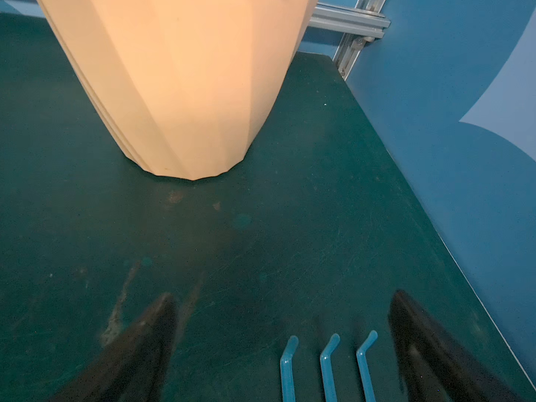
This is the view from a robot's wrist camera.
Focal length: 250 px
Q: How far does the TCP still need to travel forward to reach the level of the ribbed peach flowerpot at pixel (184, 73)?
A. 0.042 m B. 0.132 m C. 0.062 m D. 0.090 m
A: D
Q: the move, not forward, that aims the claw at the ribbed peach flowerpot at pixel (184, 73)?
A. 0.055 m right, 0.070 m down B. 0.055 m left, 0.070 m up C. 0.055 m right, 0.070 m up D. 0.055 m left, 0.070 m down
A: B
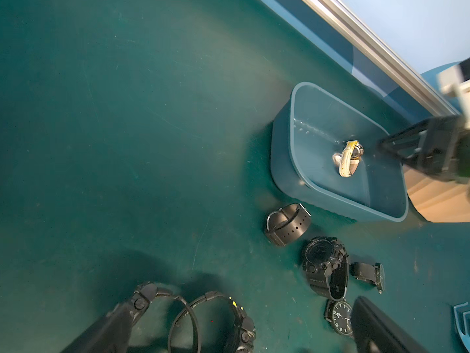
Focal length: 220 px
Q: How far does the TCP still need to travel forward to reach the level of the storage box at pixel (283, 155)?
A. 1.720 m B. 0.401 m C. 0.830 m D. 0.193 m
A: D
